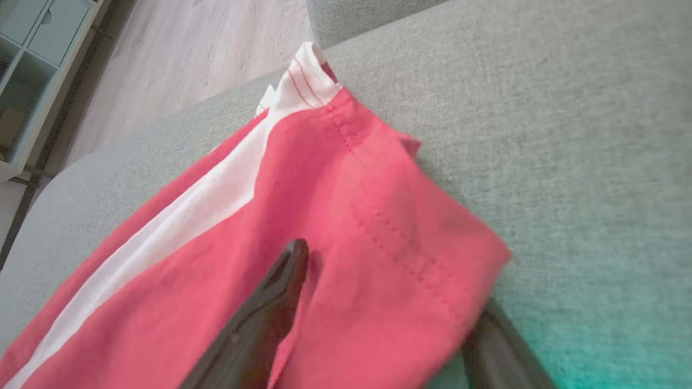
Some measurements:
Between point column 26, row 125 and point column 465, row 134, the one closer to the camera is point column 465, row 134.
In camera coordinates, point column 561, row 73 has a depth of 8.6 centimeters.
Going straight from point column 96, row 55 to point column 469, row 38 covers 247.2 centimeters.
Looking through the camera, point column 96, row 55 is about 190.0 centimeters away.
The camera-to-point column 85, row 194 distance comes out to 26.3 centimeters.
